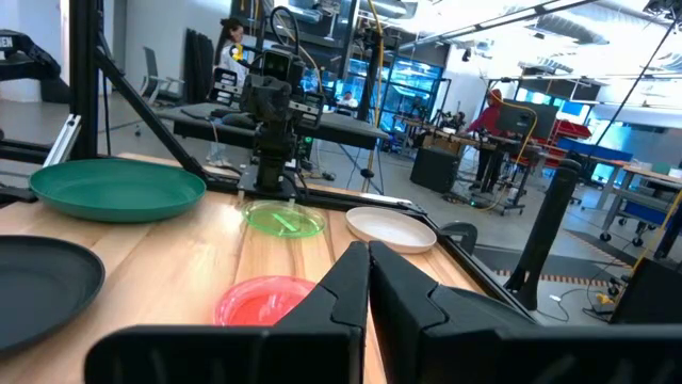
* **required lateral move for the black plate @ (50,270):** left
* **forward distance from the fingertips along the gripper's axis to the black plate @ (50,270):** 0.210 meters
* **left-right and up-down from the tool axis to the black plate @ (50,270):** left by 0.312 meters, down by 0.145 meters
